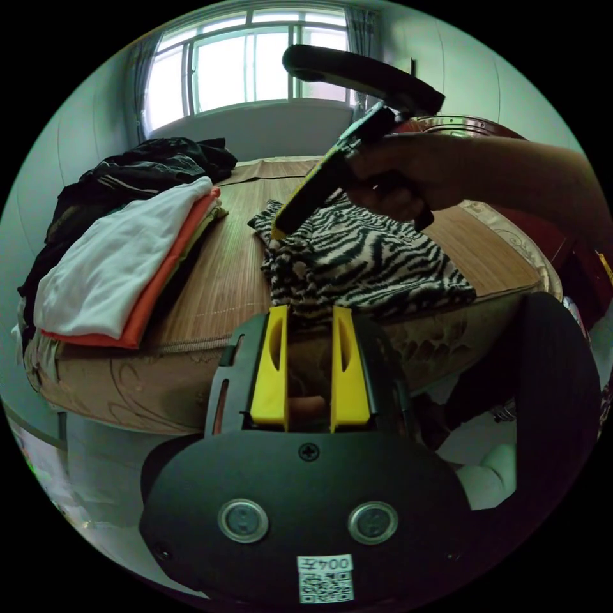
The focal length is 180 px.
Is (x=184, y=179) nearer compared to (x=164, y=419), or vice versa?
(x=164, y=419)

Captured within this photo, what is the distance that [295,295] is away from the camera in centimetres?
25.5

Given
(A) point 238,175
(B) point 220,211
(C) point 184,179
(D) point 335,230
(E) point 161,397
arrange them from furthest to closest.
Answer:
(A) point 238,175, (C) point 184,179, (B) point 220,211, (D) point 335,230, (E) point 161,397

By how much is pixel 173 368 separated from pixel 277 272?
0.222 meters

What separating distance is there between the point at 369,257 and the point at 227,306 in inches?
9.88

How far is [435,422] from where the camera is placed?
2.024ft

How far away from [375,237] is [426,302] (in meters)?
0.158

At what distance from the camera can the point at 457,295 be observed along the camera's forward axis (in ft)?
0.844

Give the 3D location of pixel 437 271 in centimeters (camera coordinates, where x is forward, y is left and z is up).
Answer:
(30.2, -25.6, 8.3)

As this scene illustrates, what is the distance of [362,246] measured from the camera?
31.2 cm

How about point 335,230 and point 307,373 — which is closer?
point 307,373

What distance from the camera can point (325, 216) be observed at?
390mm

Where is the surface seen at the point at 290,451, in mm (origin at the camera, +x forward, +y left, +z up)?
(47, 5, -43)

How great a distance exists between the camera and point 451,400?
2.000 feet

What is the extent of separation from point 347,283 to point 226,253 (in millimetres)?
278

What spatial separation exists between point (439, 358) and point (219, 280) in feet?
1.503

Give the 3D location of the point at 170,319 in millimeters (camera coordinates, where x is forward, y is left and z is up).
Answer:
(258, 236, -11)

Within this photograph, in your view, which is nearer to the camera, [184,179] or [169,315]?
[169,315]

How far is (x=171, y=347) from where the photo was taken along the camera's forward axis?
0.744ft

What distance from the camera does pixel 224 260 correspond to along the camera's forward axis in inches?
13.93

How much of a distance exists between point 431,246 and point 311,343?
1.104 feet

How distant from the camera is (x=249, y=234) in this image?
0.419 m

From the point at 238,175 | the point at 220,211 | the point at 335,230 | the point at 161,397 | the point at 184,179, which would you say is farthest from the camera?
the point at 238,175
